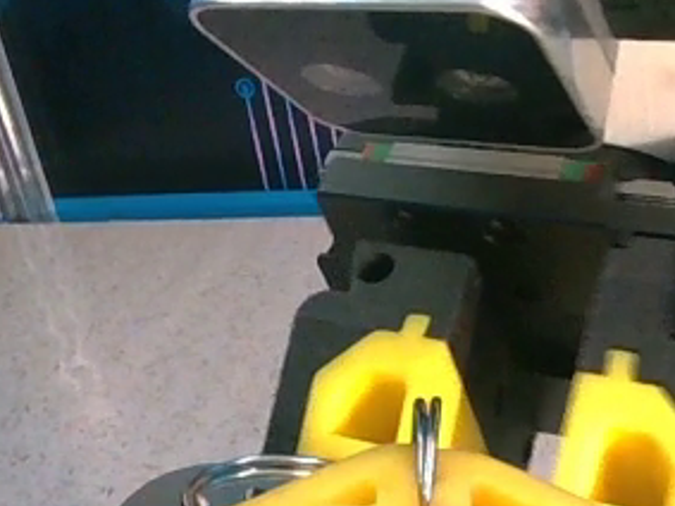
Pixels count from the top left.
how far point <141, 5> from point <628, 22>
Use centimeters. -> 73.5 cm
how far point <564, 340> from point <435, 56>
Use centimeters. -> 7.8 cm
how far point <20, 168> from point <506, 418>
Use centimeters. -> 79.9 cm
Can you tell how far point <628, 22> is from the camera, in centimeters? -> 10.2 cm
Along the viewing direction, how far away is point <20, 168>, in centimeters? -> 88.7 cm
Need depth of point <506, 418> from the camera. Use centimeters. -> 16.5 cm
